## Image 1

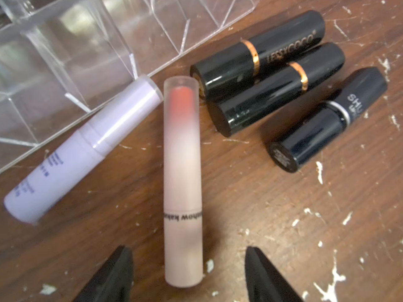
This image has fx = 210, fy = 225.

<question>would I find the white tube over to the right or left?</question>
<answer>left</answer>
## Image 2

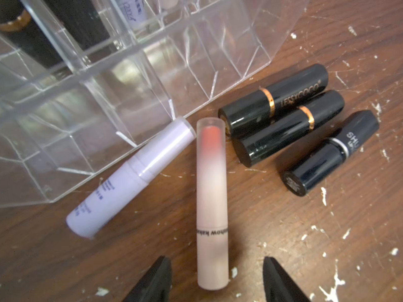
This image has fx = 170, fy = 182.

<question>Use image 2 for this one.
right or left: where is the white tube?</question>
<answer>left</answer>
